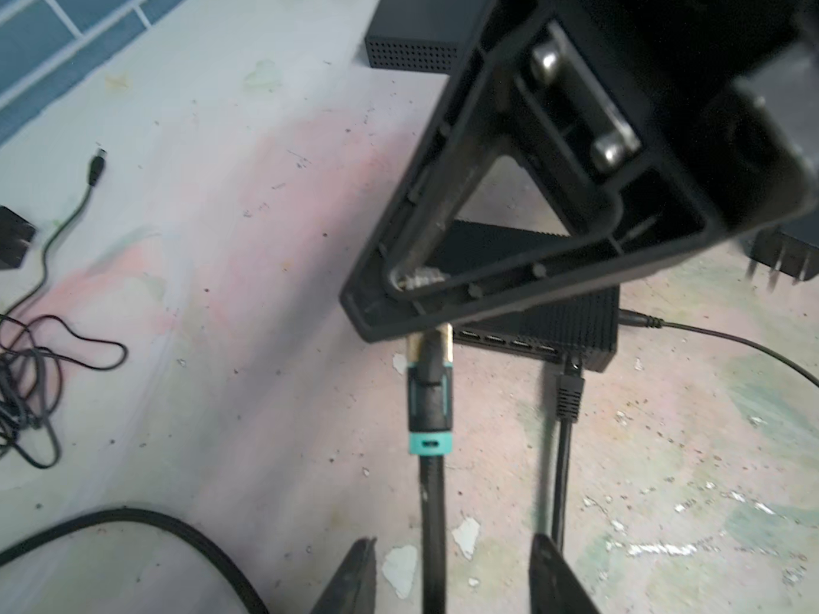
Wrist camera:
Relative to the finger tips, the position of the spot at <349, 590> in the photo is lower.
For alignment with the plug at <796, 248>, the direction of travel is right.
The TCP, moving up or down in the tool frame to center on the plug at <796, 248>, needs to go 0.022 meters up.
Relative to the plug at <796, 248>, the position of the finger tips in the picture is lower.
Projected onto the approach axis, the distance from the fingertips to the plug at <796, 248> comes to 0.158 meters.
